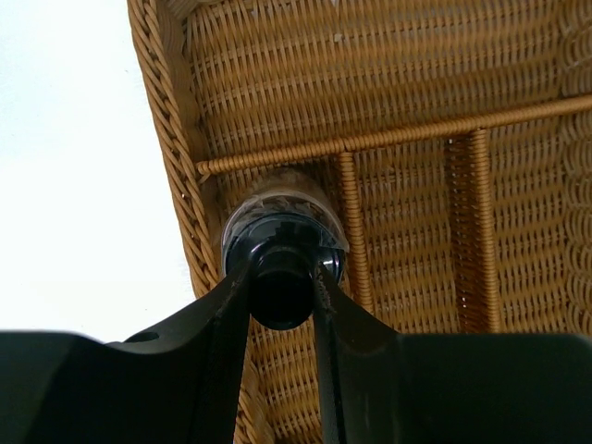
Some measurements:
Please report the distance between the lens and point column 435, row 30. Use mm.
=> 254 mm
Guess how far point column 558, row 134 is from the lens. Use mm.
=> 270 mm
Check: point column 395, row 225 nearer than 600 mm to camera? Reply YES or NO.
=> YES
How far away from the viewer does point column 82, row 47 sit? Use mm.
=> 254 mm
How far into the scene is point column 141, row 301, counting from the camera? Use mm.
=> 291 mm
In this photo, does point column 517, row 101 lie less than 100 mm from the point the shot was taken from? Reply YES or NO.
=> NO
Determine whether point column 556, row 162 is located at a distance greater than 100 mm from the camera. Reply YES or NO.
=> YES
